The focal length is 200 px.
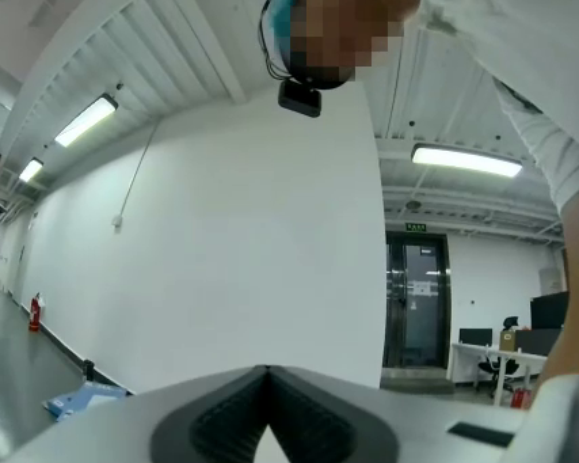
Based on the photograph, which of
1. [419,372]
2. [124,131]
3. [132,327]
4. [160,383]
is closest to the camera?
[160,383]

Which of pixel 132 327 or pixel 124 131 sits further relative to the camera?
pixel 124 131

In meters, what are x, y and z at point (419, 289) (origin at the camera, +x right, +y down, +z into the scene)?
(2.312, 0.950, 3.217)

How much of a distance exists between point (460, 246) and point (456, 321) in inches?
54.85

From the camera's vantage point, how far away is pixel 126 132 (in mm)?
1983

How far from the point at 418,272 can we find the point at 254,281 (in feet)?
11.334

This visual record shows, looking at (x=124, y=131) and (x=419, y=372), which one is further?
(x=419, y=372)

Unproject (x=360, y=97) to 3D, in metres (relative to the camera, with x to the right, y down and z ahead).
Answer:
(0.517, -0.988, 1.381)

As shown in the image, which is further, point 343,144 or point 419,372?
point 419,372

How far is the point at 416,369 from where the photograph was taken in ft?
8.714

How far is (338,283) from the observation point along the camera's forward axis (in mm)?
912

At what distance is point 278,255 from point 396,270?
10.121ft

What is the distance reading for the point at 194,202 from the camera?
4.166 feet

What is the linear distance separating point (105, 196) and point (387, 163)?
3.085 meters

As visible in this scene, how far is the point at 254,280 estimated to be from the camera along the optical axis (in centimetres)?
99.0

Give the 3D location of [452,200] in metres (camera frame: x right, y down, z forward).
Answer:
(2.382, -0.532, 2.657)

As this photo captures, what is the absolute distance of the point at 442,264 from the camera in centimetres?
332.2

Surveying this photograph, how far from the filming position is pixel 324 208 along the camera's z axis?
107.4cm

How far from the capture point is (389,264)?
3.425 metres

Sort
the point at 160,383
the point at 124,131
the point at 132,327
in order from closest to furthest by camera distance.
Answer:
1. the point at 160,383
2. the point at 132,327
3. the point at 124,131

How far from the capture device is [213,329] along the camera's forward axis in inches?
36.39

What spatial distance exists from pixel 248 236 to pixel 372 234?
0.632 metres

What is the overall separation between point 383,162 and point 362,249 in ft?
5.935
